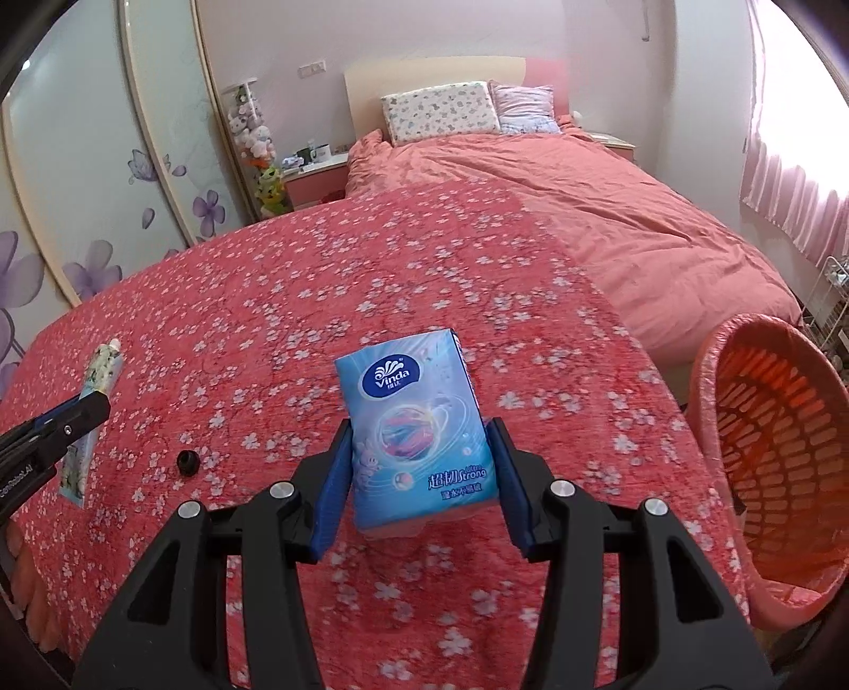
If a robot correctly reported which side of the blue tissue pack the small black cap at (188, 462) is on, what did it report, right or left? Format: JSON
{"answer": "left"}
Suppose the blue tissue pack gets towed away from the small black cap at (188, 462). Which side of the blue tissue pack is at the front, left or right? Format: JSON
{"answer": "right"}
